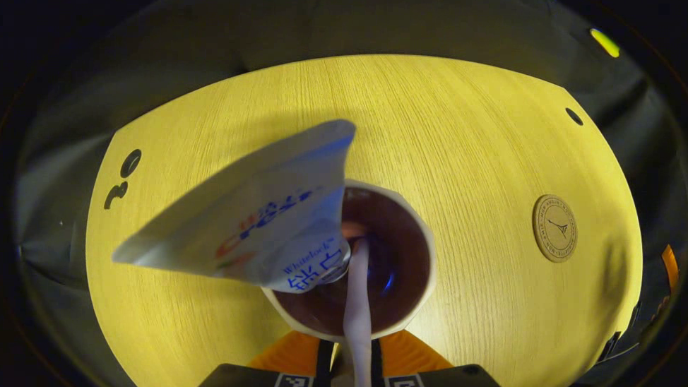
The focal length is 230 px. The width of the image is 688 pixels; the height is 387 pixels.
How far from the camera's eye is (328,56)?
0.962 feet

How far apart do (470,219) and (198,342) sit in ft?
1.00

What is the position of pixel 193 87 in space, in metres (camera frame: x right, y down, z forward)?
(-0.252, -0.211, 0.278)

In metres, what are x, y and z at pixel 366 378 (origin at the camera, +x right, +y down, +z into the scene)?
(0.008, 0.075, 0.055)

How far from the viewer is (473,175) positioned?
0.681ft

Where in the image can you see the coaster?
[554,228]

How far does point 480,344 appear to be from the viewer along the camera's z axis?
0.447 ft

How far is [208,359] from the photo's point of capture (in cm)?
13.3

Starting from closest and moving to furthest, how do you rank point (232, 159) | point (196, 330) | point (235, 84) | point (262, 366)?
point (262, 366) < point (196, 330) < point (232, 159) < point (235, 84)

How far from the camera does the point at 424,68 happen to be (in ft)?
0.93

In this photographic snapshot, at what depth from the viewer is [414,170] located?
210 mm

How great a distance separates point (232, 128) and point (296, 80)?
11.4cm

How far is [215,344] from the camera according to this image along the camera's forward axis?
5.60 inches

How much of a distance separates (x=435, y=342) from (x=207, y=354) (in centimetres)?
22.1

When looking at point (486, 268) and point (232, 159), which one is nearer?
point (486, 268)

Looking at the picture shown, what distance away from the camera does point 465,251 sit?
6.95 inches

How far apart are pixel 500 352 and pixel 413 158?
24.7 cm
